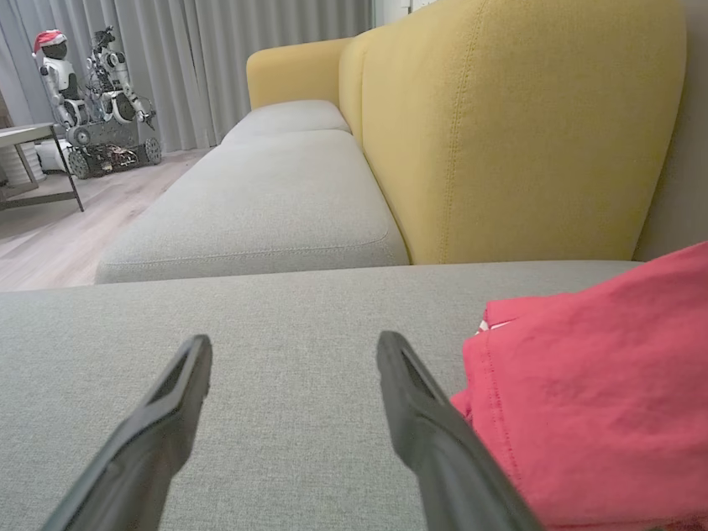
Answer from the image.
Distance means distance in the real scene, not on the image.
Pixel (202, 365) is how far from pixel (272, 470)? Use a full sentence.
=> The actual distance between pixel (272, 470) and pixel (202, 365) is close to 182mm.
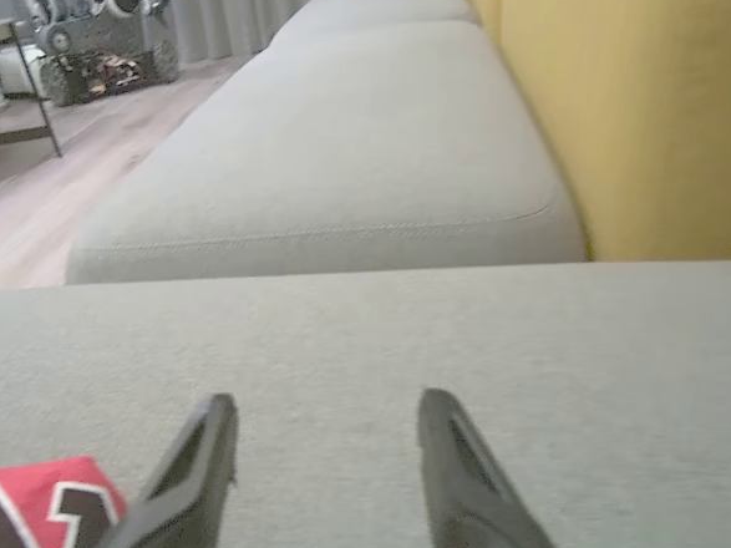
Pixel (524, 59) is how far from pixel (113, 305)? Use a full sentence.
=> The actual distance between pixel (113, 305) and pixel (524, 59) is close to 833mm.
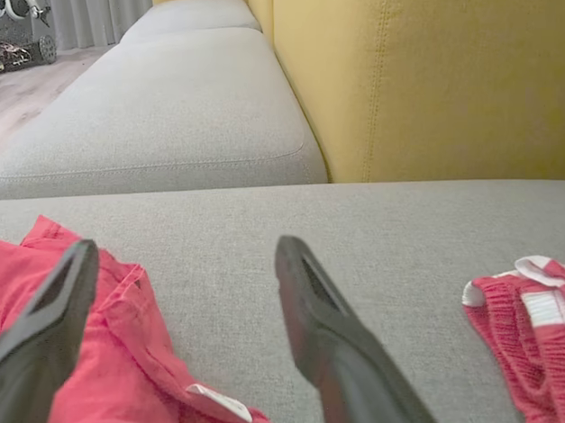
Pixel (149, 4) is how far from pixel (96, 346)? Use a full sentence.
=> The actual distance between pixel (96, 346) and pixel (149, 4) is close to 3782mm.
